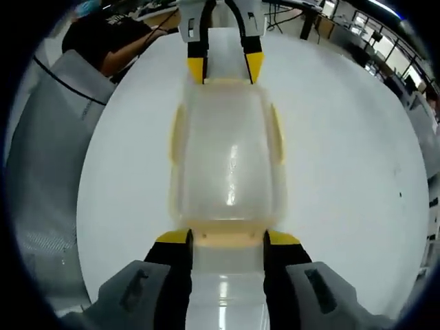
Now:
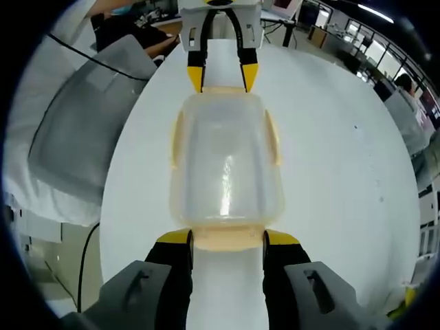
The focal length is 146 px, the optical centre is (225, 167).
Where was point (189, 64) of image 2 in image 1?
moved
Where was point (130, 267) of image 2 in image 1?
on the gripper
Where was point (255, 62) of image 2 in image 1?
moved
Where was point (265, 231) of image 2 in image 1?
on the gripper
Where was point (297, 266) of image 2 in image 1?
on the gripper
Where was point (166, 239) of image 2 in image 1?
on the gripper
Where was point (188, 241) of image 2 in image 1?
on the gripper
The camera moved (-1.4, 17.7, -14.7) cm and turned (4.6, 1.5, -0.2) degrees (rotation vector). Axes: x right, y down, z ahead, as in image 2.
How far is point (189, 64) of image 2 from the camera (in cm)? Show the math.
Same point in image 1: it moved, so can't triangulate
Depth ≈ 14.8 cm
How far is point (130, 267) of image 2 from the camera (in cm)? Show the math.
Same point in image 1: it moves with the camera, so can't triangulate
Depth ≈ 4.8 cm
